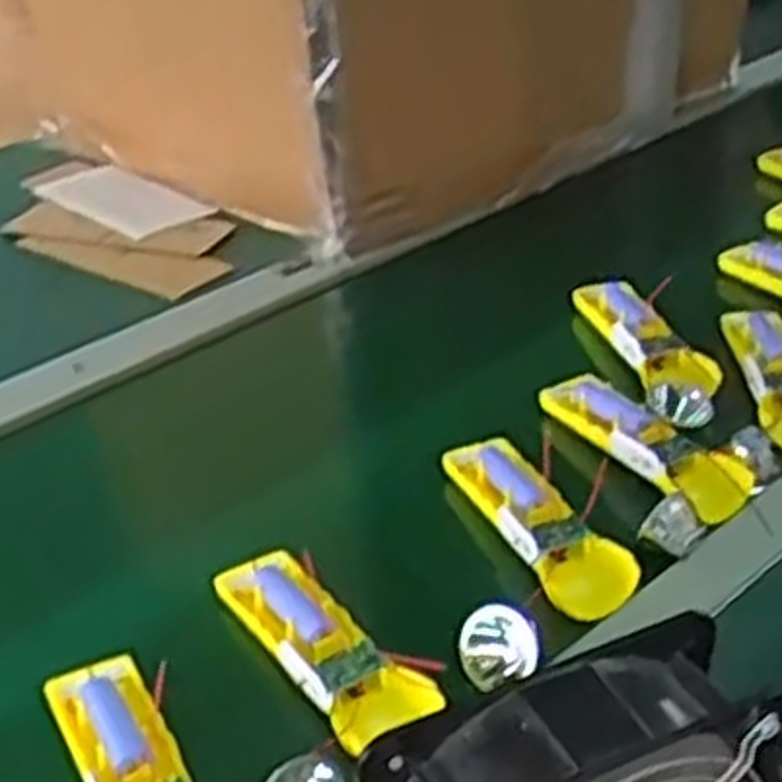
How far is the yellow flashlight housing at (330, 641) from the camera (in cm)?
66.6
